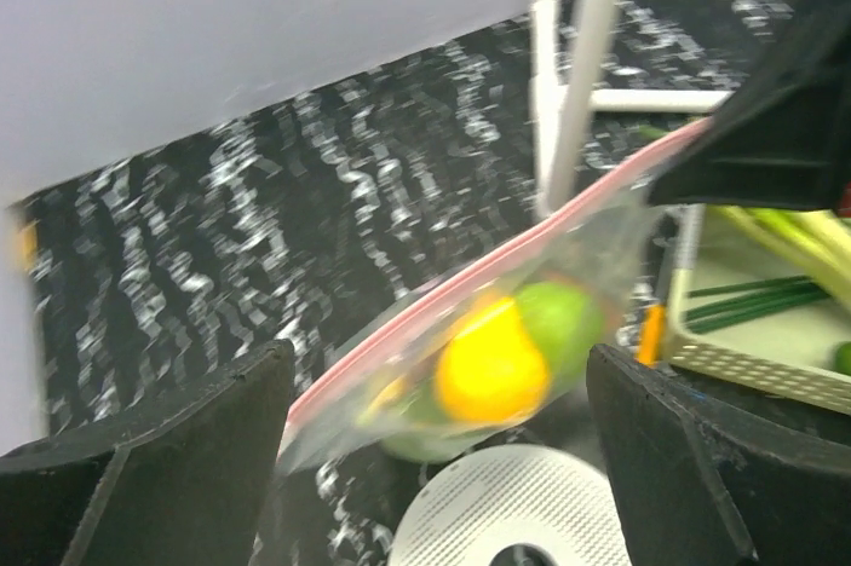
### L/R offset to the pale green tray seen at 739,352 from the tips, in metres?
For the fingers to line up with the pale green tray seen at 739,352, the hand should shift 0.243 metres to the right.

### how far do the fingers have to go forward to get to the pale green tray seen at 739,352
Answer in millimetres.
Counting only the direction the gripper points, the pale green tray seen at 739,352 is ahead of the jaw tips by 152 millimetres.

